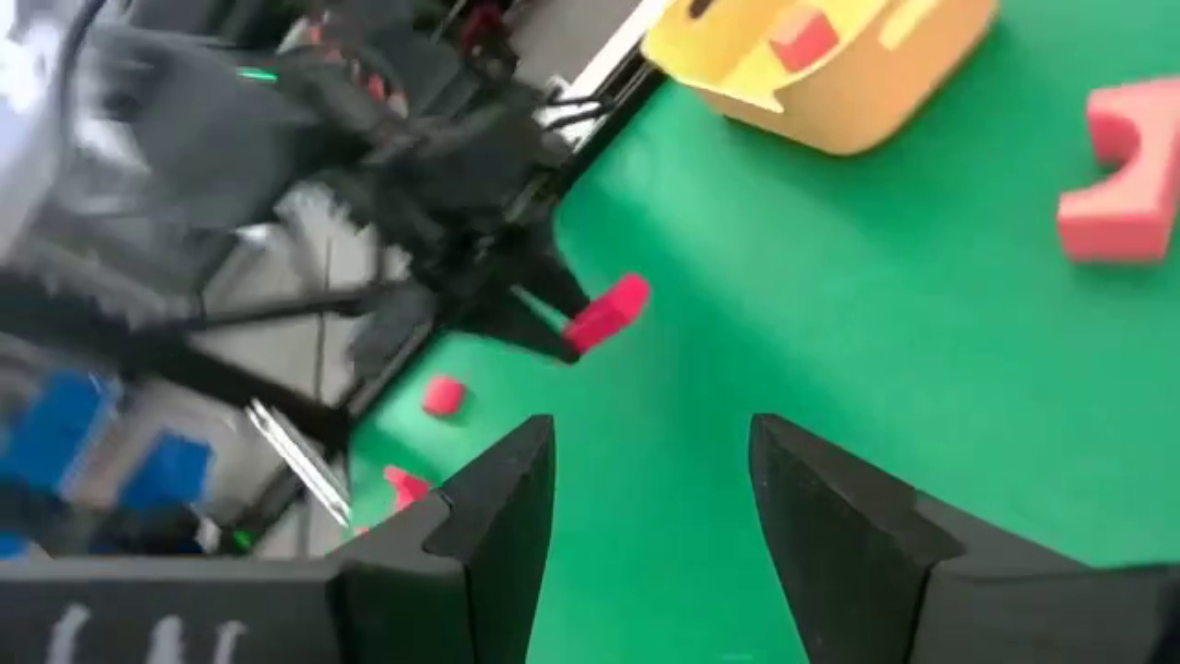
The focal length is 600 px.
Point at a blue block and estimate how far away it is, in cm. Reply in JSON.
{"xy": [56, 430], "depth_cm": 287.8}
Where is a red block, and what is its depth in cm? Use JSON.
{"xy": [1116, 214], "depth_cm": 21.6}
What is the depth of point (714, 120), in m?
0.470
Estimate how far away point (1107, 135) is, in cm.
23.9
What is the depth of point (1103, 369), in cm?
22.0
